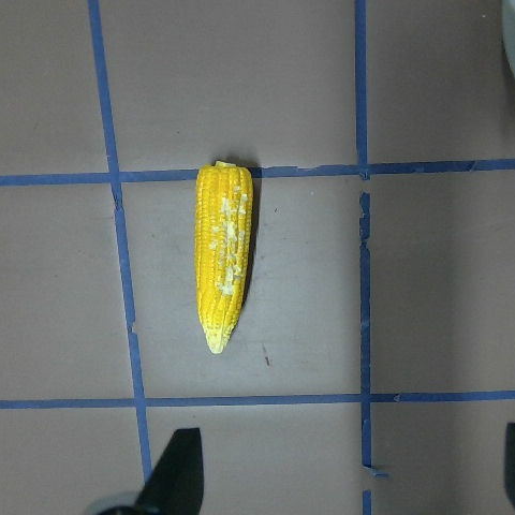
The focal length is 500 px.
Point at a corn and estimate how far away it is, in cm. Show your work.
Position in the image: (223, 185)
Opposite edges: (218, 353), (225, 163)
Apparent size = √((225 - 218)² + (353 - 163)²) = 190 px
Real size ≈ 17.4 cm
Depth = focal length · real size / apparent size = 500 · 17.4 / 190 = 45.8 cm
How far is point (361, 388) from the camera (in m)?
0.517
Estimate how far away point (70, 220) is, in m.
0.481
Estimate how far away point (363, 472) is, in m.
0.540
